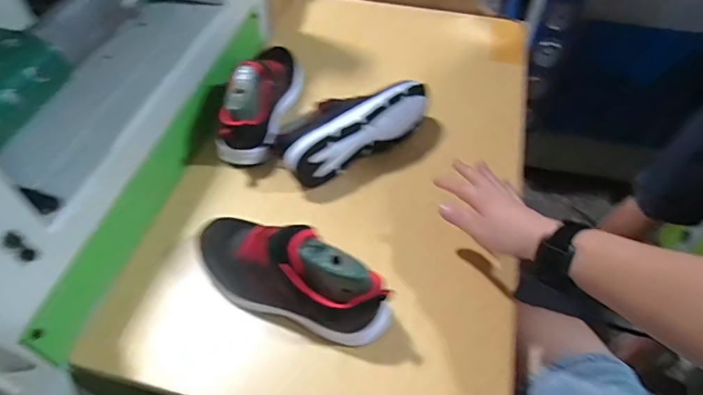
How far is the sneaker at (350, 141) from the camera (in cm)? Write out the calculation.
Edge pixels: (284, 164), (424, 85)
Actual size across the view ≈ 23.4 cm
Size in pixels = sqrt((424 - 284)^2 + (164 - 85)^2) = 161 px
Focal length ≈ 470 px
Distance from the camera = focal length * actual size / size in pixels = 470 * 23.4 / 161 = 68.3 cm
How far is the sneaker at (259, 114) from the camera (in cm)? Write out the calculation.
Edge pixels: (284, 47), (226, 163)
Actual size across the view ≈ 19.8 cm
Size in pixels = sqrt((284 - 226)^2 + (163 - 47)^2) = 130 px
Distance from the camera = focal length * actual size / size in pixels = 470 * 19.8 / 130 = 71.6 cm
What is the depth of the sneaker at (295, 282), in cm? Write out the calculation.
Edge pixels: (198, 240), (392, 313)
Actual size across the view ≈ 23.1 cm
Size in pixels = sqrt((392 - 198)^2 + (313 - 240)^2) = 207 px
Distance from the camera = focal length * actual size / size in pixels = 470 * 23.1 / 207 = 52.4 cm
